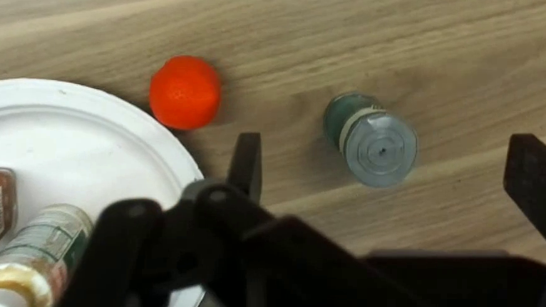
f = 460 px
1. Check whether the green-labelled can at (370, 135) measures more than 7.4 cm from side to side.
nope
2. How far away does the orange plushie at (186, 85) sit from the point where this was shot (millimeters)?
The camera is separated from the orange plushie at (186, 85) by 267 mm.
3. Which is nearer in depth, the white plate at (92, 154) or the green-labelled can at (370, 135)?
Checking the white plate at (92, 154) against the green-labelled can at (370, 135), the one with less depth is the green-labelled can.
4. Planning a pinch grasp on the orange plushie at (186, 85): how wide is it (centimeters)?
The physical width of the orange plushie at (186, 85) comes out to 4.2 cm.
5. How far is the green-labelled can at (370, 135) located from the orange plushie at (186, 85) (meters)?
From the green-labelled can at (370, 135) to the orange plushie at (186, 85) it is 0.110 m.
